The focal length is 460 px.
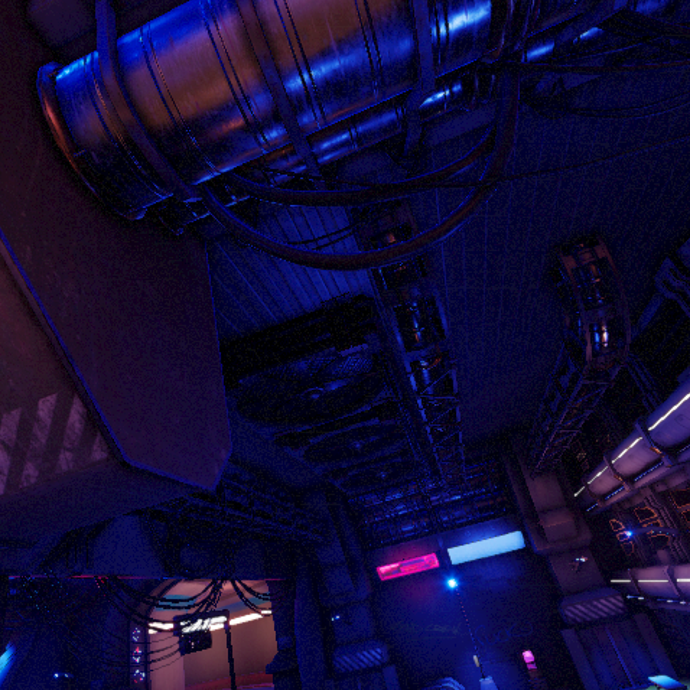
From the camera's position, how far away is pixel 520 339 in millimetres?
16946

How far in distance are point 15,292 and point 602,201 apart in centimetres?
1204

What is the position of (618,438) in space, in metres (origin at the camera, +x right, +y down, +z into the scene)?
(11.91, 4.14, 21.35)

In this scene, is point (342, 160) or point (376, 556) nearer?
point (342, 160)

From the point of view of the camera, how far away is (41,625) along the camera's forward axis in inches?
1055

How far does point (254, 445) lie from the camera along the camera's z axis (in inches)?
772

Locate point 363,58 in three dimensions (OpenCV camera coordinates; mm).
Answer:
(160, -2941, 4875)

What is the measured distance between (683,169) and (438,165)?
6187 millimetres

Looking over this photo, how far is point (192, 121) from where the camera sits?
494cm

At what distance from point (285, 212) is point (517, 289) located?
7.85 metres

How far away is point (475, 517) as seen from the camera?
29.6 metres

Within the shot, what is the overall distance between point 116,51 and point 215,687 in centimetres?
8159

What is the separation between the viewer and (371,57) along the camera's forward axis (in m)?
4.88

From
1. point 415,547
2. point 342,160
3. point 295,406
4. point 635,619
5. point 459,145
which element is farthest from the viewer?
point 415,547

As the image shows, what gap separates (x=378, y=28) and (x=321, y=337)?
24.9ft

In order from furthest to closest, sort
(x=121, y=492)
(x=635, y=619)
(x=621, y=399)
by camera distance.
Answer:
(x=635, y=619), (x=621, y=399), (x=121, y=492)

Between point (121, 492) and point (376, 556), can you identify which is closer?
point (121, 492)

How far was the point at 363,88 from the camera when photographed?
5170 mm

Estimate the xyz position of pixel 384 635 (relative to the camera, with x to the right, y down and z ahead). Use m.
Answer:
(2.37, 18.21, 28.68)

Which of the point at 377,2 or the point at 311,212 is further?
the point at 311,212

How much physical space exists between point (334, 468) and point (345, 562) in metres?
9.86

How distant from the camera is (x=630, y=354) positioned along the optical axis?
1784 cm

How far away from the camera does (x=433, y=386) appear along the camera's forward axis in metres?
11.8
